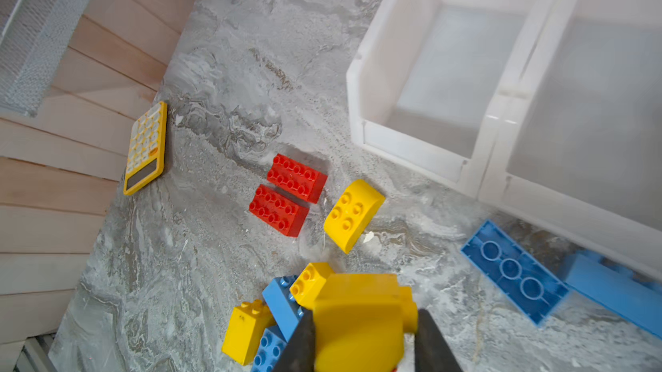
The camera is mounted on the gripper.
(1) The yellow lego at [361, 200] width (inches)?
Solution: 1.4 in
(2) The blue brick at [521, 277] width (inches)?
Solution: 1.2 in
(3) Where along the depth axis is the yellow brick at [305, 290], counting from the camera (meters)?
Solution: 0.240 m
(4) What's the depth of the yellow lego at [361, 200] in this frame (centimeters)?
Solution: 25.0 cm
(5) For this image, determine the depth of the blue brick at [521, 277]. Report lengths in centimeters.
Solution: 18.6 cm
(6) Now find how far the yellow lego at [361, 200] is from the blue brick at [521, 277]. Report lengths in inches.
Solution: 5.4 in
